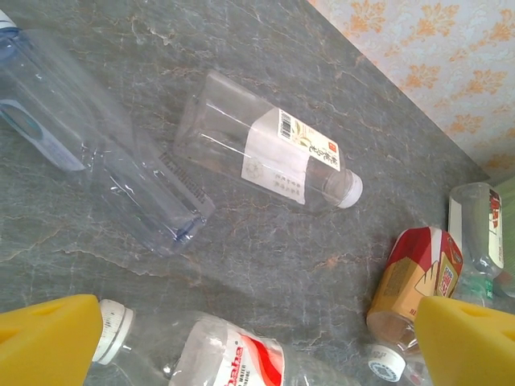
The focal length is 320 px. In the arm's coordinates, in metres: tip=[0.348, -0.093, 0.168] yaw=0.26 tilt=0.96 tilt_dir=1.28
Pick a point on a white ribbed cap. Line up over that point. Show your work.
White ribbed cap: at (117, 317)
Where the gripper would land: (120, 304)
Gap right in the image ≈ -0.012 m
Gap up in the image ≈ -0.006 m
Image right, in the arm's axes = (cos(yaw), sin(yaw)) = (cos(0.26), sin(0.26)) = (0.966, 0.257)
Image up, in the arm's axes = (-sin(yaw), cos(yaw)) = (-0.257, 0.966)
Move = gap right × image right + gap up × image up = -0.012 × (0.966, 0.257) + (-0.006) × (-0.257, 0.966) = (-0.010, -0.009) m
Target = tip + move = (0.348, -0.093) + (-0.010, -0.009) = (0.338, -0.102) m
Length of the move = √((-0.010)² + (-0.009)²) = 0.013 m
Lined up before the move (within 0.02 m)? 0.013 < 0.02, so yes
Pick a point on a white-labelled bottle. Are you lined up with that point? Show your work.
White-labelled bottle: at (233, 133)
Where the gripper would land: (120, 304)
Gap right in the image ≈ 0.056 m
Gap up in the image ≈ 0.126 m
Image right, in the arm's axes = (cos(yaw), sin(yaw)) = (cos(0.26), sin(0.26)) = (0.966, 0.257)
Image up, in the arm's axes = (-sin(yaw), cos(yaw)) = (-0.257, 0.966)
Move = gap right × image right + gap up × image up = 0.056 × (0.966, 0.257) + 0.126 × (-0.257, 0.966) = (0.022, 0.136) m
Target = tip + move = (0.348, -0.093) + (0.022, 0.136) = (0.370, 0.043) m
Length of the move = √(0.022² + 0.136²) = 0.138 m
Lined up (within 0.02 m)? 0.138 ≥ 0.02, so no
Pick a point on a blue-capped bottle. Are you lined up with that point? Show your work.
Blue-capped bottle: at (54, 104)
Where the gripper would land: (120, 304)
Gap right in the image ≈ -0.061 m
Gap up in the image ≈ 0.108 m
Image right, in the arm's axes = (cos(yaw), sin(yaw)) = (cos(0.26), sin(0.26)) = (0.966, 0.257)
Image up, in the arm's axes = (-sin(yaw), cos(yaw)) = (-0.257, 0.966)
Move = gap right × image right + gap up × image up = -0.061 × (0.966, 0.257) + 0.108 × (-0.257, 0.966) = (-0.087, 0.089) m
Target = tip + move = (0.348, -0.093) + (-0.087, 0.089) = (0.261, -0.004) m
Length of the move = √((-0.087)² + 0.089²) = 0.124 m
Lined up (within 0.02 m)? 0.124 ≥ 0.02, so no
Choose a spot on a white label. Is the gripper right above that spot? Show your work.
White label: at (292, 130)
Where the gripper would land: (120, 304)
Gap right in the image ≈ 0.114 m
Gap up in the image ≈ 0.145 m
Image right, in the arm's axes = (cos(yaw), sin(yaw)) = (cos(0.26), sin(0.26)) = (0.966, 0.257)
Image up, in the arm's axes = (-sin(yaw), cos(yaw)) = (-0.257, 0.966)
Move = gap right × image right + gap up × image up = 0.114 × (0.966, 0.257) + 0.145 × (-0.257, 0.966) = (0.073, 0.169) m
Target = tip + move = (0.348, -0.093) + (0.073, 0.169) = (0.421, 0.076) m
Length of the move = √(0.073² + 0.169²) = 0.184 m
Lined up (within 0.02 m)? 0.184 ≥ 0.02, so no
